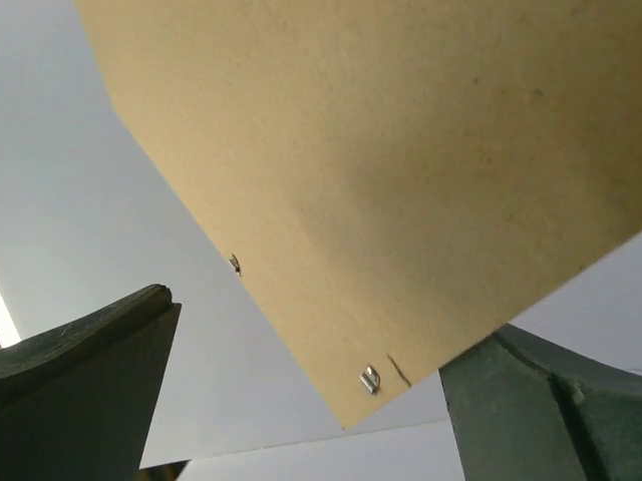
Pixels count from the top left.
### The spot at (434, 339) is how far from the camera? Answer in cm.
About 11.6 cm

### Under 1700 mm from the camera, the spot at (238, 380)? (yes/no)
Yes

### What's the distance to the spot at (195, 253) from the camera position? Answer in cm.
About 68.3 cm

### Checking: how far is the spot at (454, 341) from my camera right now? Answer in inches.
About 4.3 in

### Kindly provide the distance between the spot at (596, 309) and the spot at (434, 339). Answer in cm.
About 60.9 cm

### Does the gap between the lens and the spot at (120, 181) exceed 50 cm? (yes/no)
Yes

